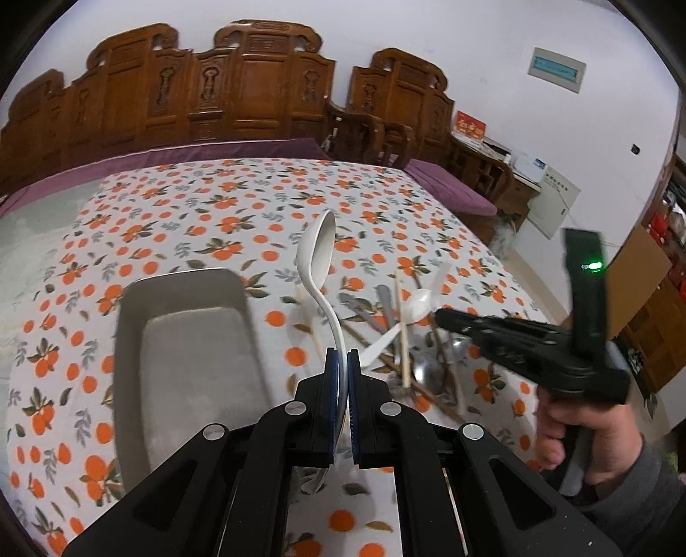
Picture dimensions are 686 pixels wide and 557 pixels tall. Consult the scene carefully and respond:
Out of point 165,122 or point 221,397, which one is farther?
point 165,122

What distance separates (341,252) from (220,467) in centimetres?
34.3

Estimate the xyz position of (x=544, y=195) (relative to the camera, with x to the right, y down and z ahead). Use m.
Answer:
(1.368, -0.654, 1.312)

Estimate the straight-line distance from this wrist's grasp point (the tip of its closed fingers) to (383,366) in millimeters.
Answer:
146

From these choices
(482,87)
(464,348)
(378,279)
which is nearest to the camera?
(464,348)

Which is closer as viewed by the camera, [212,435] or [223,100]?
[212,435]

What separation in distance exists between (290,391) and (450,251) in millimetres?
385

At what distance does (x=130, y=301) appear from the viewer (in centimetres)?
18.6

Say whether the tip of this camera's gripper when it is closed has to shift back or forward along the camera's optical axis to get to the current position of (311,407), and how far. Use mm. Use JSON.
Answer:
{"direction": "back", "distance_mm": 48}

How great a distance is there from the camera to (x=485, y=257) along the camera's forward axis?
0.492 metres

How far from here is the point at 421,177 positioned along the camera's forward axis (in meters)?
1.022

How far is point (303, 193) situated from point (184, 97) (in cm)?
98.4

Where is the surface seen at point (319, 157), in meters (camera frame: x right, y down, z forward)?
(-0.096, -0.554, 0.987)

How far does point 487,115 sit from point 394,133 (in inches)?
45.86

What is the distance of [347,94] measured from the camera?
1.107m

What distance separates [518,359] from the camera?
0.439ft

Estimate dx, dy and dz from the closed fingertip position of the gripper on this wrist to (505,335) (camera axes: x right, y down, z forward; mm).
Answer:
(111, -5, 23)

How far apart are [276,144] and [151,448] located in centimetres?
118.5

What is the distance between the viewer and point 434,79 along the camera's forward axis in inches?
44.80

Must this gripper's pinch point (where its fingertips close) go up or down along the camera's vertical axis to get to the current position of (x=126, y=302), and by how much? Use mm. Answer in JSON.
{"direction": "up", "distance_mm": 25}

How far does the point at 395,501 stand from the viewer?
0.167 metres

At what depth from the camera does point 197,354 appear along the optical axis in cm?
21.7

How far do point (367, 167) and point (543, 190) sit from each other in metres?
1.471

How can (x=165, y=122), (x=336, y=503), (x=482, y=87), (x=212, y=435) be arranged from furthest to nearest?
(x=482, y=87), (x=165, y=122), (x=336, y=503), (x=212, y=435)

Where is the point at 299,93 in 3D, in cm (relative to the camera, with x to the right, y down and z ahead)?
(-20.7, -95.2, 99.4)

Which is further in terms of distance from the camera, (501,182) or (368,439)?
(501,182)

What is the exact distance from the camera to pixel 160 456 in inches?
5.61
